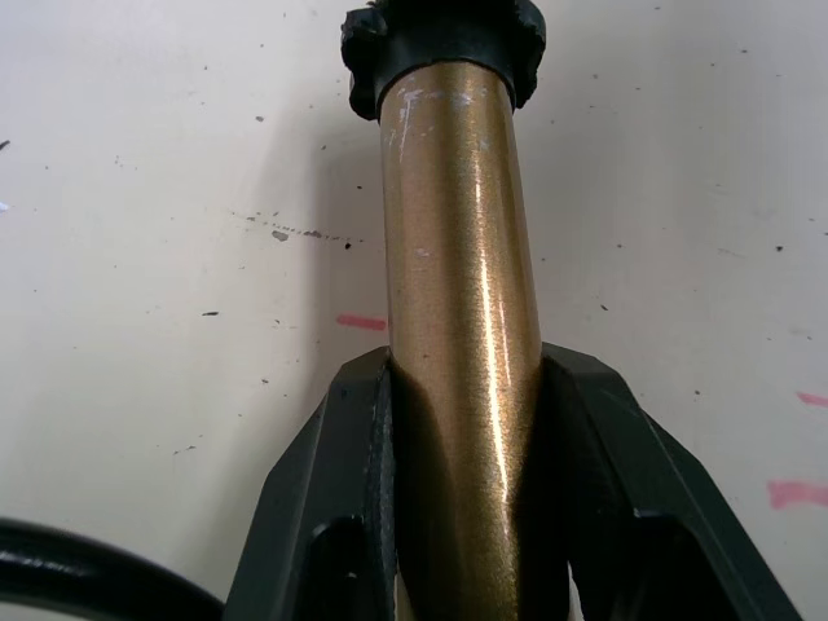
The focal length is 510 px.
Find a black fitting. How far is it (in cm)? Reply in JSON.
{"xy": [392, 38], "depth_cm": 9.3}
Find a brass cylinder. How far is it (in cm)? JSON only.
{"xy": [461, 291], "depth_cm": 8.0}
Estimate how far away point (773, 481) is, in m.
0.102
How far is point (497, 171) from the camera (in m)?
0.088
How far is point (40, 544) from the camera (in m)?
0.070
